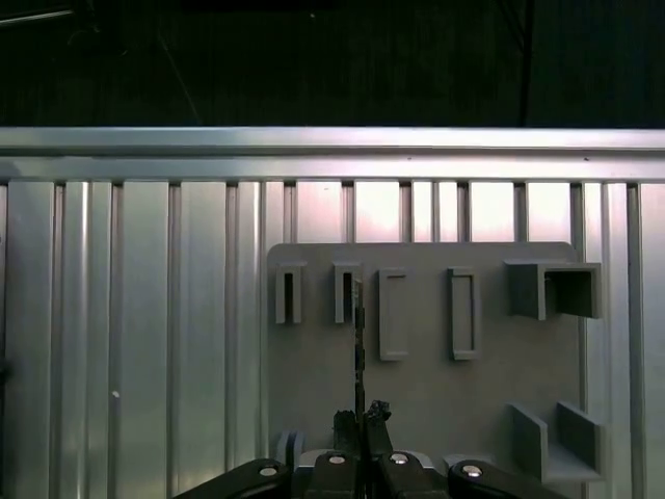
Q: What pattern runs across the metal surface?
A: Long parallel grooves
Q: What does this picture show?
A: A dark gripper reaches over a grey plate with raised holders, which sits on a grooved metal surface.
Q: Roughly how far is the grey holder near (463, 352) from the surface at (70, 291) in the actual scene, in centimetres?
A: 26.4
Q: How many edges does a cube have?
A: Twelve
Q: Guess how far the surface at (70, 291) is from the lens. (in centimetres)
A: 27.7
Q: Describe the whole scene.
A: A grey board with several raised slots and brackets lies on a silvery metal surface with long grooves. Dark gripper fingers reach in from the bottom of the view, holding or lining up with something thin and dark. Beyond the metal edge at the top, the background is almost black.
